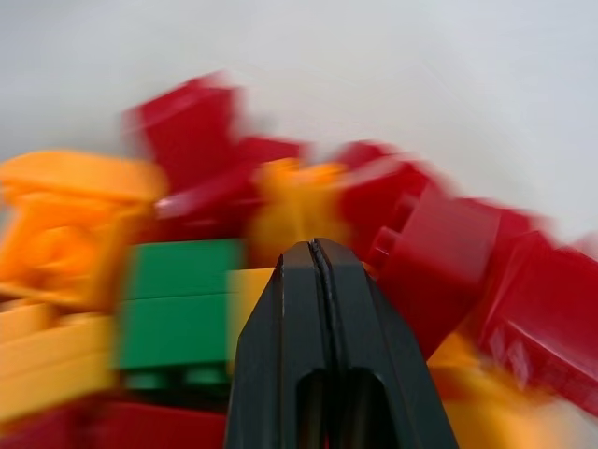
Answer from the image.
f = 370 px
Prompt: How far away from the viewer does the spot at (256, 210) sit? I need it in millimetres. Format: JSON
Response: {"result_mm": 116}

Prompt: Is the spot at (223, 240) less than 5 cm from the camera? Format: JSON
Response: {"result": false}

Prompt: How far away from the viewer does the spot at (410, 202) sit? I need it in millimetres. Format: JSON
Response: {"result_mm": 97}

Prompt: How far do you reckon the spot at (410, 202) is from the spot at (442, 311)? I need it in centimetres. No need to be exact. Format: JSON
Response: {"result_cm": 3}

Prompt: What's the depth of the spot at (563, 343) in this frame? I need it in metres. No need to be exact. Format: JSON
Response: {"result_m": 0.08}

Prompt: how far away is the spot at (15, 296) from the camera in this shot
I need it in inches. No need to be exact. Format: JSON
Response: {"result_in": 4}

